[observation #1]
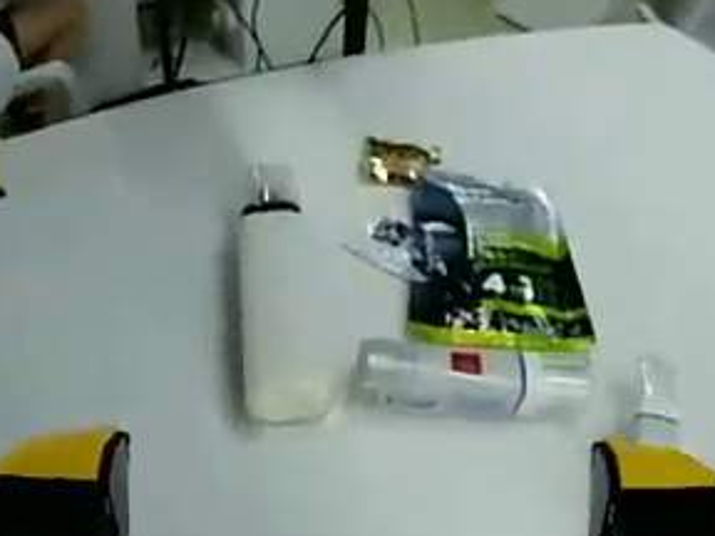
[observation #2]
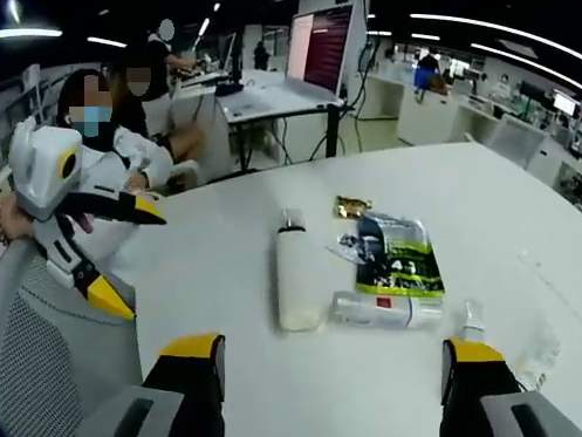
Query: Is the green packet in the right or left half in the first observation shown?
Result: right
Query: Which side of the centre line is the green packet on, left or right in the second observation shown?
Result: right
